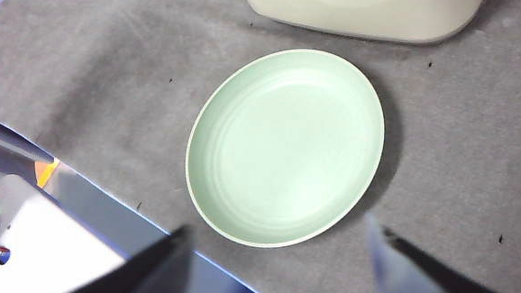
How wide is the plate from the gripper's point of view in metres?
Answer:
0.198 m
